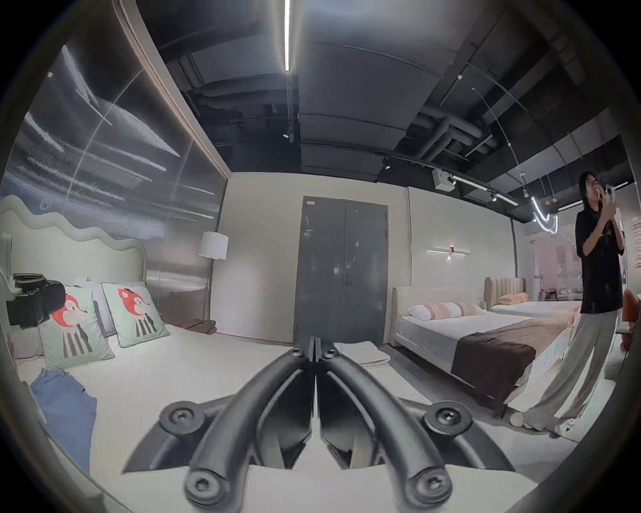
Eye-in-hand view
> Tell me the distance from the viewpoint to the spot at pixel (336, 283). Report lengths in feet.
around 9.4 feet
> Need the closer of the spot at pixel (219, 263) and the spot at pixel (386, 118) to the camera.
the spot at pixel (386, 118)
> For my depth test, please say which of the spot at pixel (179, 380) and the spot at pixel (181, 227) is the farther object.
the spot at pixel (181, 227)
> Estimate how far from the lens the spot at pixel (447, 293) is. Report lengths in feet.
around 9.0 feet
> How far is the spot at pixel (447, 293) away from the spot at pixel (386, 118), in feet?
around 9.3 feet
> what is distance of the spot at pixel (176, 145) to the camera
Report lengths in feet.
around 4.8 feet
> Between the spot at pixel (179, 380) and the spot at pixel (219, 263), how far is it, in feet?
around 8.1 feet
